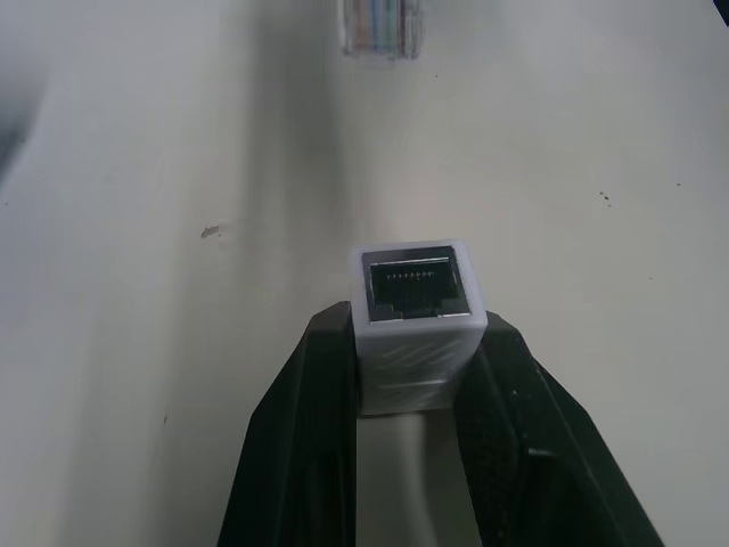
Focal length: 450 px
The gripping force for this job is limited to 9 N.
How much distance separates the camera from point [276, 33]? 6.2in.
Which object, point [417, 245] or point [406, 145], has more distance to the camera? Point [406, 145].
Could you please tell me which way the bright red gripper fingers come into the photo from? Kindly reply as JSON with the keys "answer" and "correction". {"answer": "from the bottom edge", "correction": "the gripper fingers are black, not bright red"}
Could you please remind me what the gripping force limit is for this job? The gripping force limit for this job is 9 N.
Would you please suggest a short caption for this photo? Gripper holding a small network coupler
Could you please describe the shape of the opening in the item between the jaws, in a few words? Roughly rectangular, with a notch
